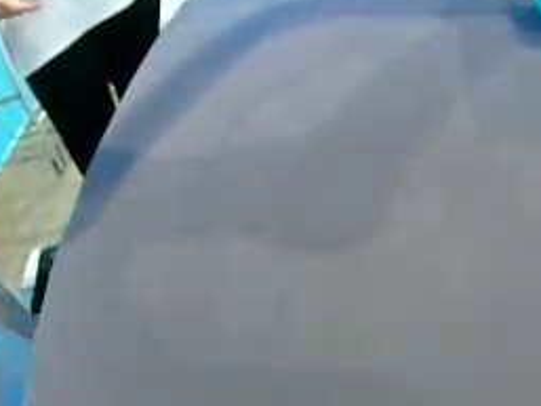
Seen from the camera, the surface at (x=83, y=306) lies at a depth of forty-six centimetres.
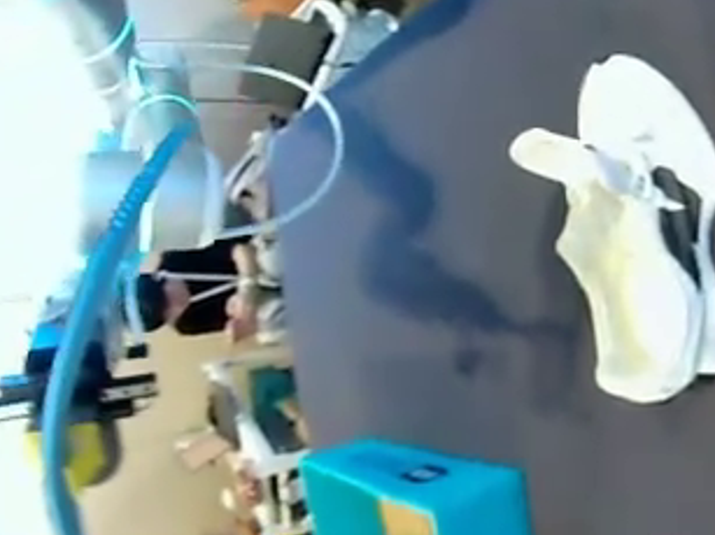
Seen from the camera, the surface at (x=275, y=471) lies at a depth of one hundred sixty-five centimetres.
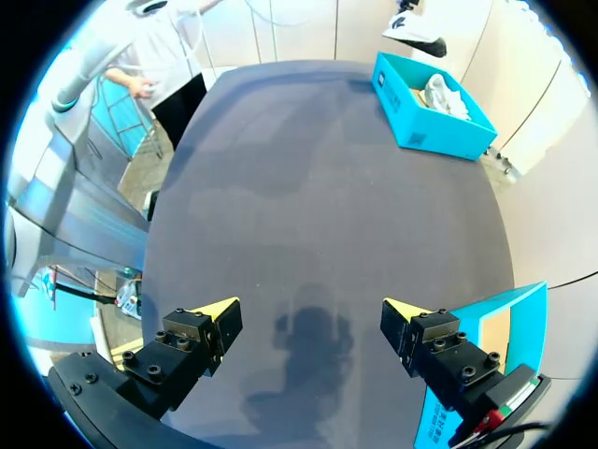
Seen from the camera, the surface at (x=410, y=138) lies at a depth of forty-one centimetres.
